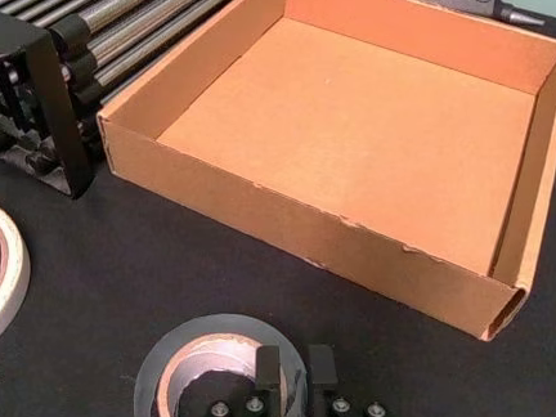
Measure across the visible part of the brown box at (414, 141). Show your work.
Actual size ≈ 20.2 cm
Opposite edges: (185, 40), (548, 201)
Size in the image = √((548 - 185)² + (201 - 40)²) = 397 px
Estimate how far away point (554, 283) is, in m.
0.235
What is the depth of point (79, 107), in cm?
24.1
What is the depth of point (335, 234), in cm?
21.4
